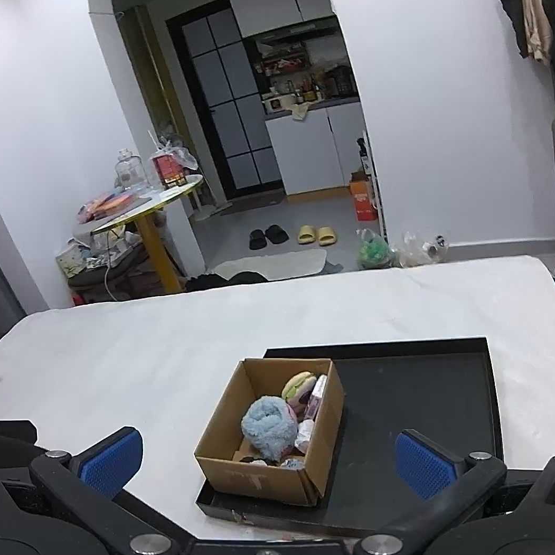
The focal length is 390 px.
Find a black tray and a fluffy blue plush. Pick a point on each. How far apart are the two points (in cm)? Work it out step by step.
Black tray: pixel (434, 389), depth ~ 57.4 cm
Fluffy blue plush: pixel (270, 422), depth ~ 53.2 cm
Gap across the image ~ 26.0 cm
Depth gap = 57.4 - 53.2 = 4.2 cm
Total distance = sqrt(gap across the image**2 + depth gap**2) = sqrt(26.0**2 + 4.2**2) = 26.3 cm
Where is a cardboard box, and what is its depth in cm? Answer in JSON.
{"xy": [223, 444], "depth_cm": 54.5}
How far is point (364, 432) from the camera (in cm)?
55.6
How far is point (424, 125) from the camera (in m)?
1.399
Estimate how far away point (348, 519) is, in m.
0.445
